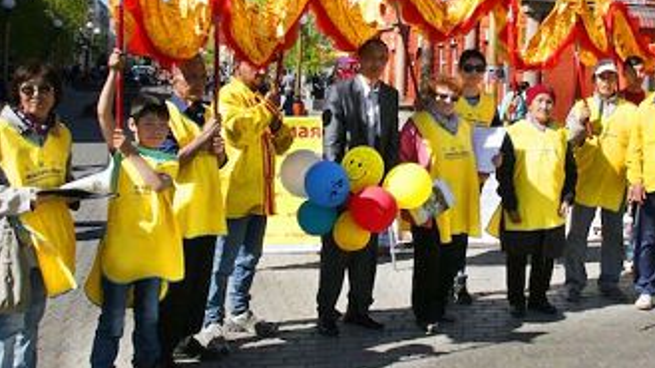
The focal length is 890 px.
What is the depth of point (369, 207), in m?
5.590
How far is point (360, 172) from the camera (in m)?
5.713
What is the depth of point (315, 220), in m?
5.582
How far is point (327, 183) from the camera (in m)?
5.512
